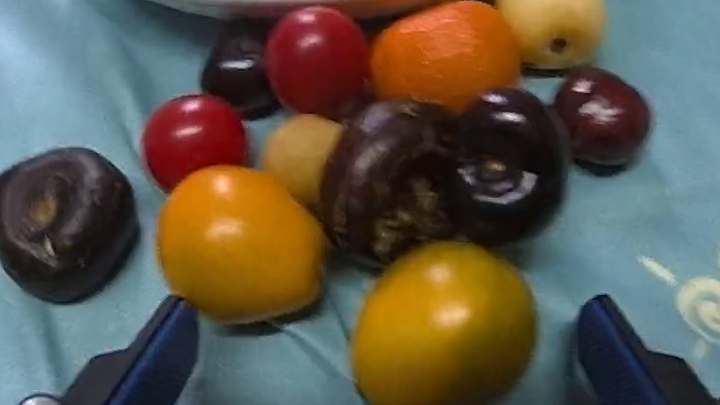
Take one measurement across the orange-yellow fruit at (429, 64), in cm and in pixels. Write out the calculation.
True span ≈ 4.3 cm
Edge pixels: (372, 86), (513, 34)
Apparent span = √((513 − 372)² + (86 − 34)²) = 150 px
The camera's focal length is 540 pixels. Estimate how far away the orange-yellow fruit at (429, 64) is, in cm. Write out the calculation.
Distance = focal length × true span / apparent span = 540 × 4.3 / 150 = 15.5 cm
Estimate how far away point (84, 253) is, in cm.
12.7
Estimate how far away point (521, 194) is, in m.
0.110
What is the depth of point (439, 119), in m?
0.128
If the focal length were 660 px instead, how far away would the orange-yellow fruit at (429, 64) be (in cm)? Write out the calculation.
Distance = focal length × true span / apparent span = 660 × 4.3 / 150 = 18.9 cm
